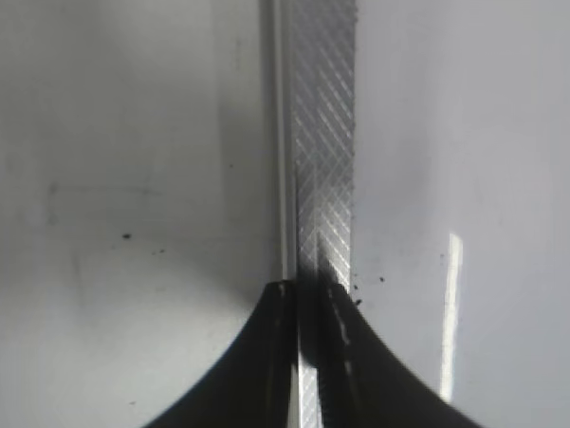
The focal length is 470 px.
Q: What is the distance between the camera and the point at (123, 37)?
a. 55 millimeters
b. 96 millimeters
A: b. 96 millimeters
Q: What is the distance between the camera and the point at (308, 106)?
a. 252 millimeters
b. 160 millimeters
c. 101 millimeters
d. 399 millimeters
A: c. 101 millimeters
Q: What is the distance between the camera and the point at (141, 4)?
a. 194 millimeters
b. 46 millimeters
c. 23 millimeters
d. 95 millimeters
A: d. 95 millimeters
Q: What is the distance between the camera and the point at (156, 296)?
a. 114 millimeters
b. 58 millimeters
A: a. 114 millimeters
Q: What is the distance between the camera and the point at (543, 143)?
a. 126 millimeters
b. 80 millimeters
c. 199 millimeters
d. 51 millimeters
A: a. 126 millimeters
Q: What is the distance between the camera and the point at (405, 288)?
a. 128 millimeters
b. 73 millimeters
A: a. 128 millimeters
